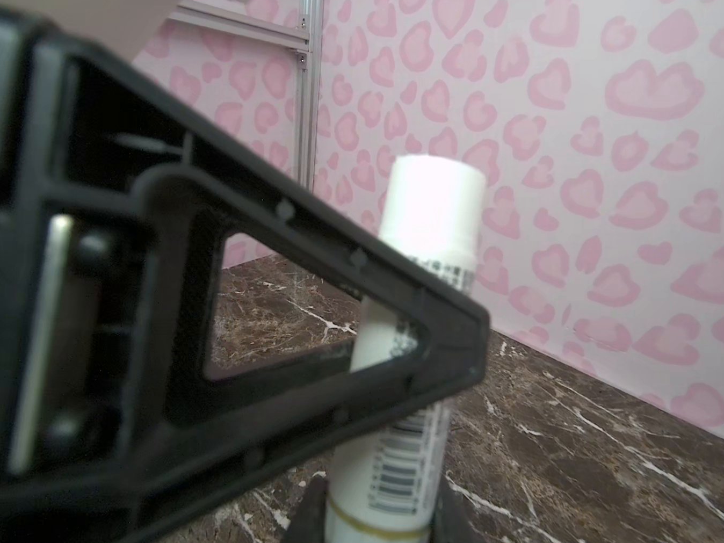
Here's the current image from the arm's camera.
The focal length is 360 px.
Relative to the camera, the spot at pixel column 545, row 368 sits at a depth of 53.2 cm.
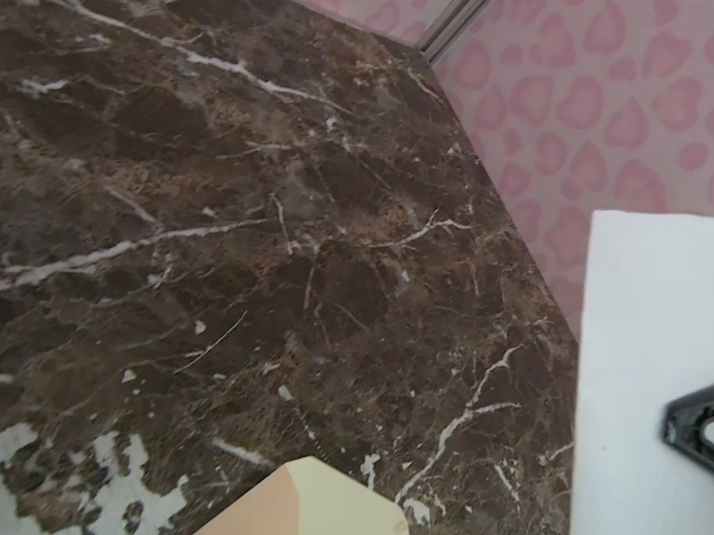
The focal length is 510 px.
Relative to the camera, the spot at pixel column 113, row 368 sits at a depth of 30.9 cm.
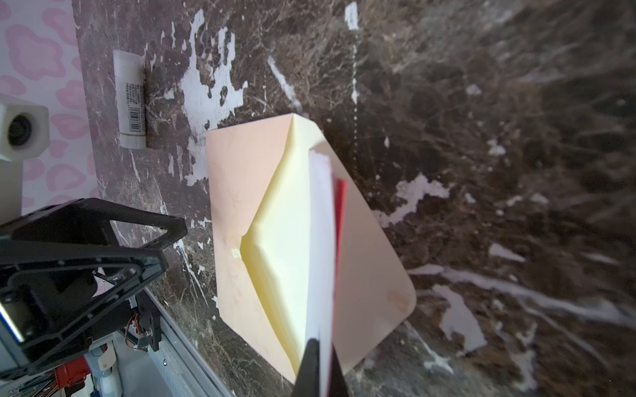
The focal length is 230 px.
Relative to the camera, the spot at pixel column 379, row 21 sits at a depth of 9.8 cm.
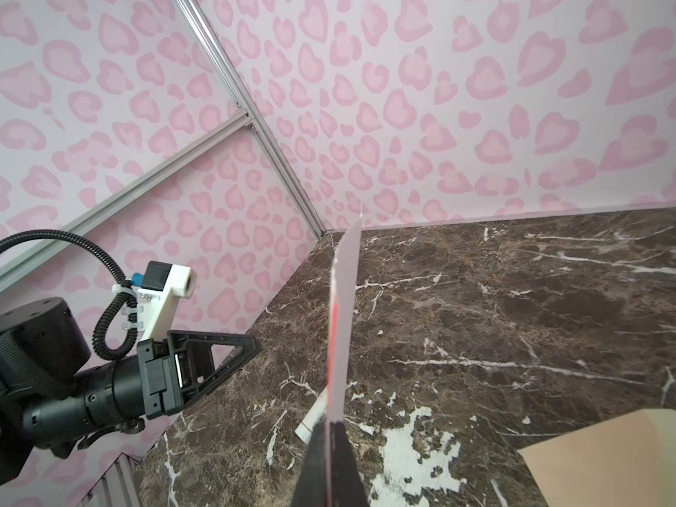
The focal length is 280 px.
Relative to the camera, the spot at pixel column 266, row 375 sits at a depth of 55.8 cm.
